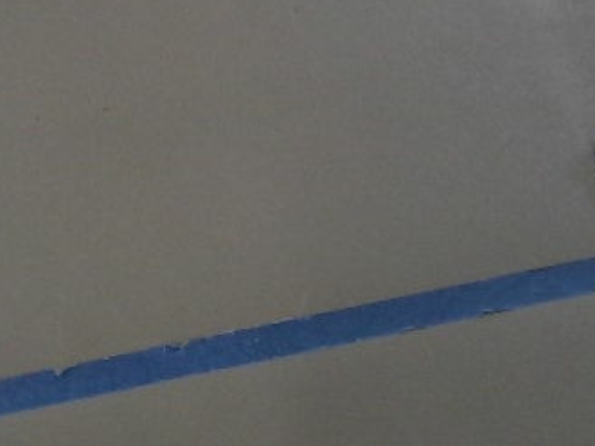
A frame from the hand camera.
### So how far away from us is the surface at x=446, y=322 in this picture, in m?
Approximately 0.233 m

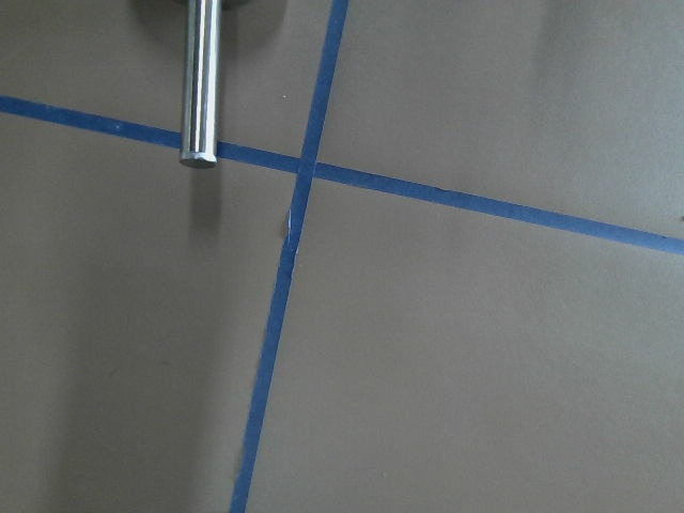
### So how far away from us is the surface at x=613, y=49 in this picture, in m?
Approximately 0.329 m

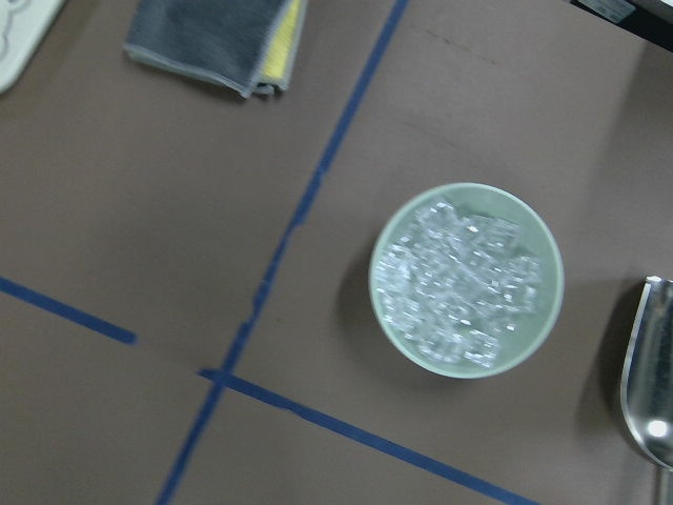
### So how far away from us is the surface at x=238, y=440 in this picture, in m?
Approximately 0.370 m

